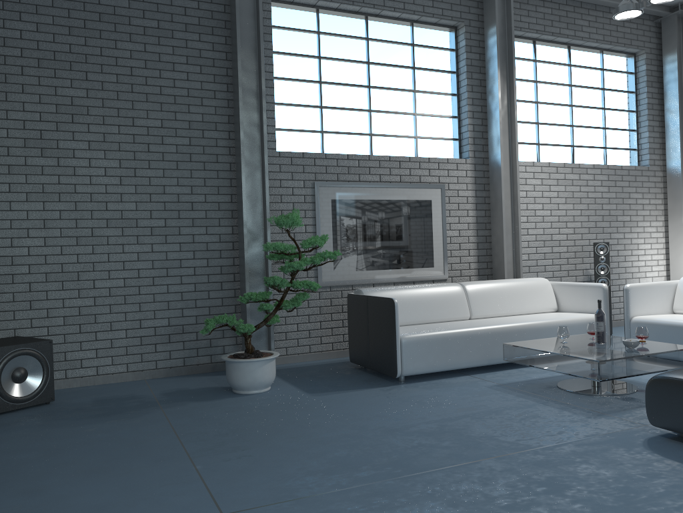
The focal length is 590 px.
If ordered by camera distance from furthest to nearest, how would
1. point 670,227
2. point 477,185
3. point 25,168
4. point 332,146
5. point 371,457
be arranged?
point 670,227 > point 477,185 > point 332,146 > point 25,168 > point 371,457

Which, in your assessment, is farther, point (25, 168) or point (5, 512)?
point (25, 168)

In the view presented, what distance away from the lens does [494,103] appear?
6320 mm

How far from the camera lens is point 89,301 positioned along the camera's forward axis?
4.89 meters

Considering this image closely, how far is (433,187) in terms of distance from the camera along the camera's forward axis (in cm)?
625

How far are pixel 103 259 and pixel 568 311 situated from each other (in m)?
4.32

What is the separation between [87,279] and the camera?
16.0 feet

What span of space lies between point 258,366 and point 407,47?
3.91 meters

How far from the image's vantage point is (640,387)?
4163mm

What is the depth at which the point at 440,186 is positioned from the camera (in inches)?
247

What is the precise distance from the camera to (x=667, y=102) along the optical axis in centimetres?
753

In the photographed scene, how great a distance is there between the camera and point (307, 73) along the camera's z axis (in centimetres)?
591

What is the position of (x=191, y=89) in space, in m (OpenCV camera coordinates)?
(-1.33, -1.48, 5.26)

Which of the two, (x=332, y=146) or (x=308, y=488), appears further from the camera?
(x=332, y=146)

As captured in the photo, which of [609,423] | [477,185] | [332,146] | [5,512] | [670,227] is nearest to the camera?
[5,512]

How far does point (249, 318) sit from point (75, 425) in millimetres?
1751

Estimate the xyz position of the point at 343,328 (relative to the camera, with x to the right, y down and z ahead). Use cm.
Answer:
(2, 71, 582)

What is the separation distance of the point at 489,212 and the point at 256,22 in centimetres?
316

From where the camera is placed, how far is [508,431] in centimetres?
325

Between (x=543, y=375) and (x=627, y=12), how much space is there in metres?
3.53

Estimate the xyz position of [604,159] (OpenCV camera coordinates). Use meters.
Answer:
(3.36, -1.23, 7.55)

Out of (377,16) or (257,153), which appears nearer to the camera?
(257,153)

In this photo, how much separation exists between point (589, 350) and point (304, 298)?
2032 millimetres
